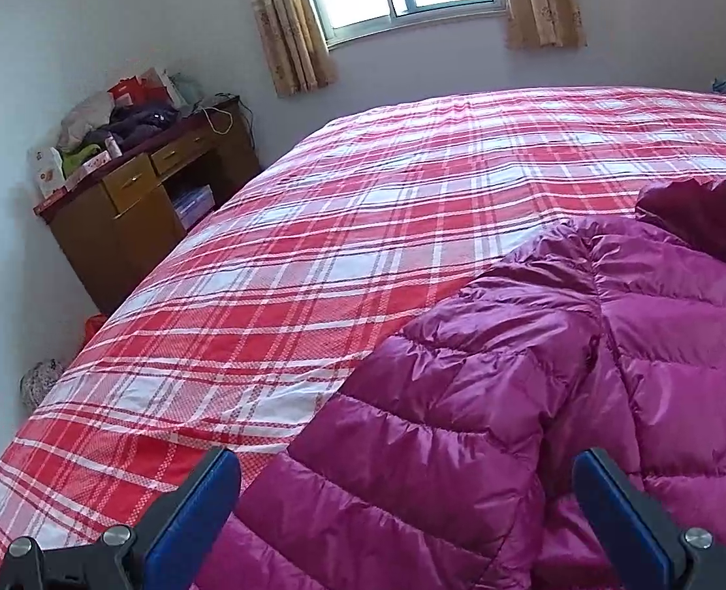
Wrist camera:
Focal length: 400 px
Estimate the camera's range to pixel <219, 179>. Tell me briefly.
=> Depth: 2.10m.
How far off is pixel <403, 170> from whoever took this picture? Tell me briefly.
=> About 0.61m.
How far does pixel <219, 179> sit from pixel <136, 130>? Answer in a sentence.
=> That's roughly 0.63m.
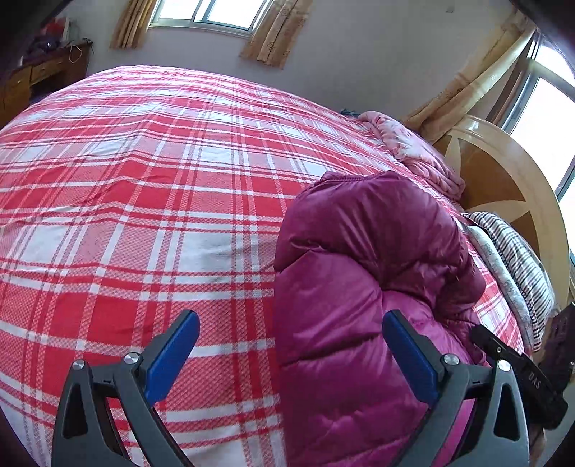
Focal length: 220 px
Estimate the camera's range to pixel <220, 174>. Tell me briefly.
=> Depth: 0.25m.
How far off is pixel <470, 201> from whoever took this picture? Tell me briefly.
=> About 0.89m.
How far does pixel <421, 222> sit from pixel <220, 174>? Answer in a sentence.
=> That's roughly 0.23m.
